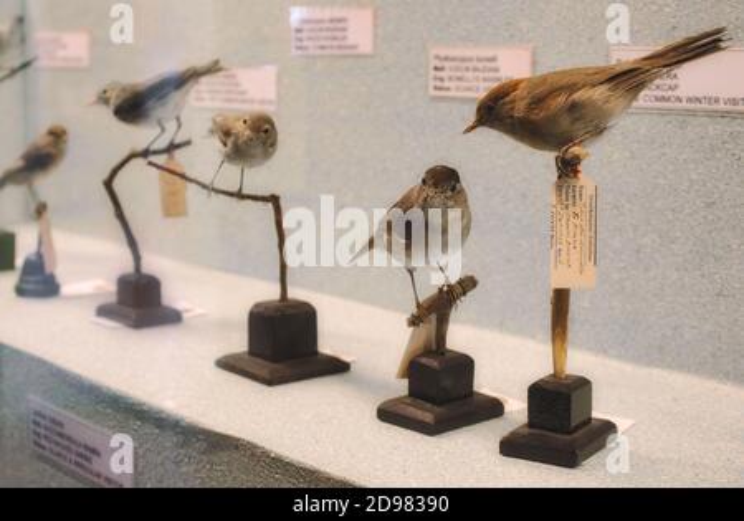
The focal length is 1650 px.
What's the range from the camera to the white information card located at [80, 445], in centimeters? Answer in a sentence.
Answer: The white information card located at [80, 445] is at a depth of 96.5 cm.
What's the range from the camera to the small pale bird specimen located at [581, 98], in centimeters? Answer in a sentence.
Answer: The small pale bird specimen located at [581, 98] is at a depth of 81.2 cm.
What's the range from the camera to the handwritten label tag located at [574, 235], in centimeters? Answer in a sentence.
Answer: The handwritten label tag located at [574, 235] is at a depth of 81.7 cm.
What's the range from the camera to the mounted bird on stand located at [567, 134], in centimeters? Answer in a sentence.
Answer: The mounted bird on stand located at [567, 134] is at a depth of 81.9 cm.
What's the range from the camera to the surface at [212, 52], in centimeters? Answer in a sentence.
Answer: The surface at [212, 52] is at a depth of 120.9 cm.
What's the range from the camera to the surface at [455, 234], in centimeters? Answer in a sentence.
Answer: The surface at [455, 234] is at a depth of 87.0 cm.
